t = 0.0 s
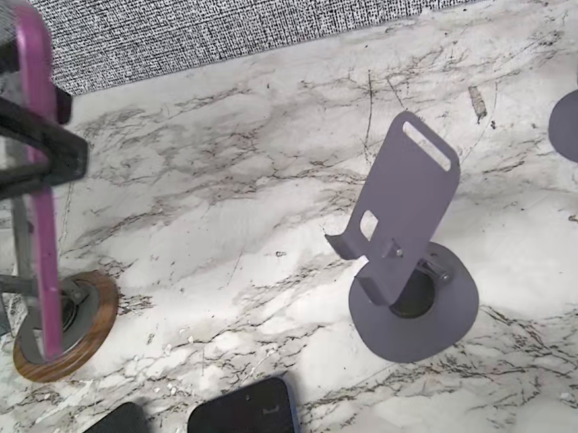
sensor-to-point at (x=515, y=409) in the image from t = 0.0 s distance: 8.8 inches
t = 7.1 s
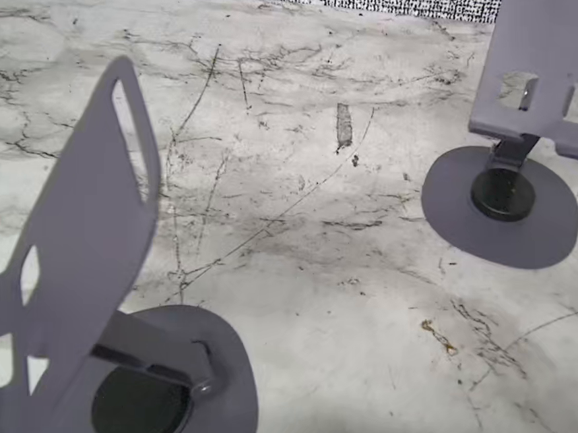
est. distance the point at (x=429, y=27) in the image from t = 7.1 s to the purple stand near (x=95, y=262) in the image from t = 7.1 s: 14.0 inches
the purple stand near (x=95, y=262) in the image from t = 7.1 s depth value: 3.8 inches
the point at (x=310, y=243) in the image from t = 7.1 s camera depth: 8.6 inches
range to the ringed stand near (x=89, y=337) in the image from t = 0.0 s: 14.6 inches
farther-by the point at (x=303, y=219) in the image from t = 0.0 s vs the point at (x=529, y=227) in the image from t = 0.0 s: 3.5 inches
